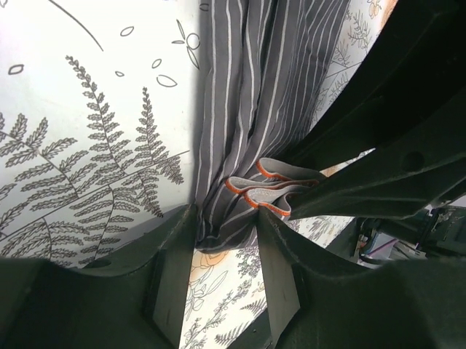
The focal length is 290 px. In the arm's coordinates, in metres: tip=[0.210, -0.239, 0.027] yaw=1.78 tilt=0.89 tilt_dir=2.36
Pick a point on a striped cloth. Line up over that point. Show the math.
Striped cloth: pixel (271, 51)
Going straight down, the gripper lands at: (219, 208)
Offset right in the image ≈ 0.037 m
Offset up in the image ≈ 0.077 m
Image right, in the arm's axes = (cos(yaw), sin(yaw)) = (cos(1.78), sin(1.78)) = (-0.208, 0.978)
Image up, in the arm's axes = (-sin(yaw), cos(yaw)) = (-0.978, -0.208)
Move = offset right × image right + offset up × image up = 0.037 × (-0.208, 0.978) + 0.077 × (-0.978, -0.208) = (-0.083, 0.020) m
Goal = tip + move = (0.210, -0.239) + (-0.083, 0.020) = (0.127, -0.219) m
Length of the move = √((-0.083)² + 0.020²) = 0.085 m
Already lined up (within 0.02 m)? 0.085 ≥ 0.02, so no
